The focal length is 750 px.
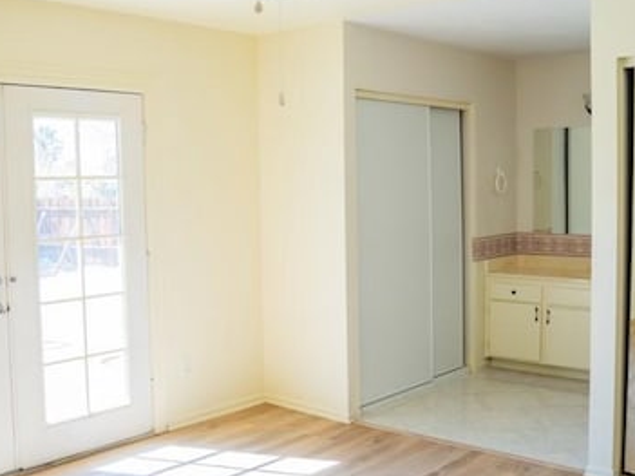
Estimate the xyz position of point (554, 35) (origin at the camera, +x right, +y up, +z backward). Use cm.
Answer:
(156, 134, -510)

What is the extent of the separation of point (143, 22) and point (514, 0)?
207 centimetres

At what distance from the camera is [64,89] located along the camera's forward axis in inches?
156

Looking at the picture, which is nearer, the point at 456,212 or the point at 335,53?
the point at 335,53

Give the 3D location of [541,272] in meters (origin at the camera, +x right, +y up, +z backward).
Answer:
(1.69, -0.26, -5.85)

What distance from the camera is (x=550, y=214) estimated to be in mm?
5998

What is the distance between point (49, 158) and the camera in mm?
3923

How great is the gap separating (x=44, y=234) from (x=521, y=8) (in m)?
2.90

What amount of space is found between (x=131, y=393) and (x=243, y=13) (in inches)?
90.7

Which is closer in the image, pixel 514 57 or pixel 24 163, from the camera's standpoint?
pixel 24 163

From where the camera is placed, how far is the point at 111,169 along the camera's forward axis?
13.8 ft

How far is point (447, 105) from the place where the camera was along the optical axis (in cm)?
550

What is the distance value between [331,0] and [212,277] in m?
1.84

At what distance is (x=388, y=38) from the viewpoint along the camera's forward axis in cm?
491

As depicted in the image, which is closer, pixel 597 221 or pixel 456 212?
pixel 597 221

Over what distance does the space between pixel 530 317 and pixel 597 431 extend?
72.8 inches

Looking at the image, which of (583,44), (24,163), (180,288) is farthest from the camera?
(583,44)

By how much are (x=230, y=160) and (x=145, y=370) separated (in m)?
1.44

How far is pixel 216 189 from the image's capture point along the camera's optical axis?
477cm

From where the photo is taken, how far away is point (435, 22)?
4.63 m

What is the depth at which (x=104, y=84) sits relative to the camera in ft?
13.5

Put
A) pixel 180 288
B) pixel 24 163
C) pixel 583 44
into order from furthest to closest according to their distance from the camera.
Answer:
pixel 583 44, pixel 180 288, pixel 24 163

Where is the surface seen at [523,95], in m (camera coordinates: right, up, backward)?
(1.63, 1.14, -6.14)
